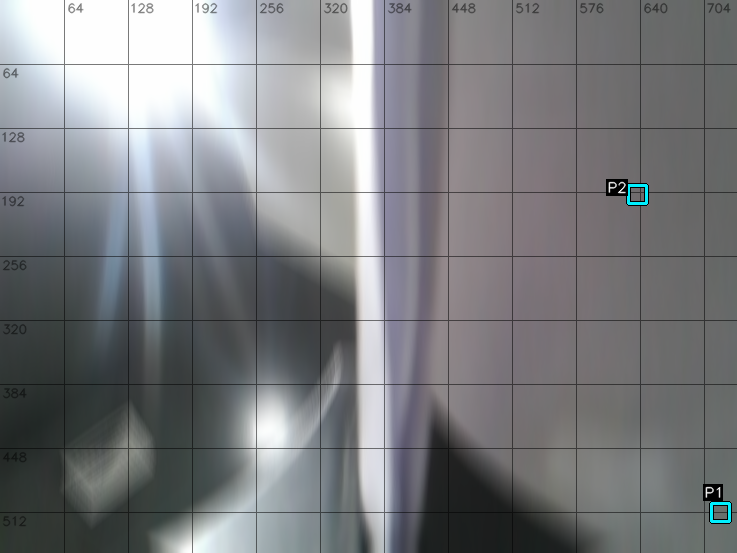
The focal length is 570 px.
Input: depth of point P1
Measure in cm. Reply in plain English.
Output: About 35.0 cm from the camera.
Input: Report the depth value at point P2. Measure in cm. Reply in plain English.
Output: Its depth is about 35.7 cm.
